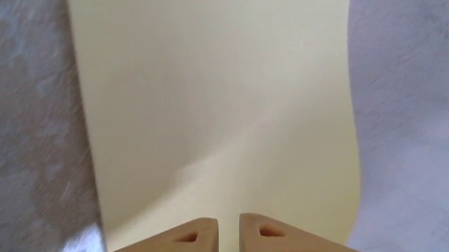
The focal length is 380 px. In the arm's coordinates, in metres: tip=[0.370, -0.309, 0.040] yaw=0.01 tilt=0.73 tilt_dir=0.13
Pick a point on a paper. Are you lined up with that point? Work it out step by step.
Paper: at (208, 39)
Where the gripper would land if it went straight down: (178, 192)
Offset right in the picture ≈ 0.010 m
Offset up in the picture ≈ 0.043 m
Picture right, in the arm's axes = (cos(yaw), sin(yaw)) = (cos(0.01), sin(0.01)) = (1.000, 0.010)
Picture up, in the arm's axes = (-sin(yaw), cos(yaw)) = (-0.010, 1.000)
Move = offset right × picture right + offset up × picture up = 0.010 × (1.000, 0.010) + 0.043 × (-0.010, 1.000) = (0.010, 0.043) m
Goal = tip + move = (0.370, -0.309) + (0.010, 0.043) = (0.380, -0.266) m
Distance to move = √(0.010² + 0.043²) = 0.044 m
Lined up (within 0.02 m)? 0.044 ≥ 0.02, so no
